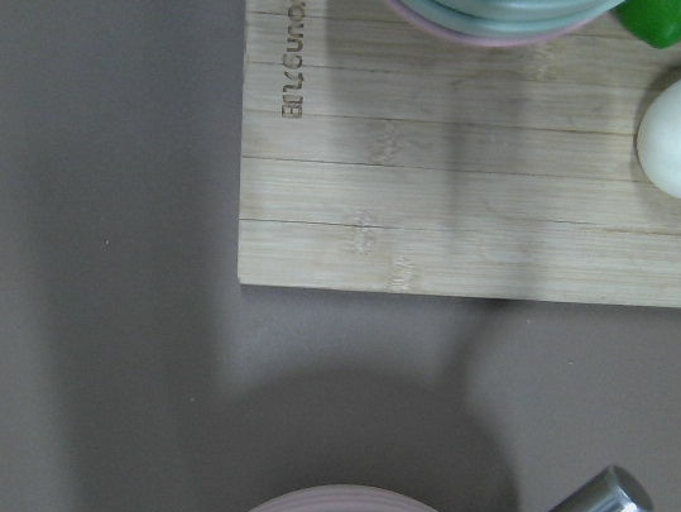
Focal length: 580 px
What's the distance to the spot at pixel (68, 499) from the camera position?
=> Somewhere near 32.7 cm.
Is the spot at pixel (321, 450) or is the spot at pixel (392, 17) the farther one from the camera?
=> It's the spot at pixel (321, 450).
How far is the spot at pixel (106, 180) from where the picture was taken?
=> Roughly 30.1 cm from the viewpoint.
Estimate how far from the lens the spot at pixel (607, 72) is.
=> 29.0 cm.
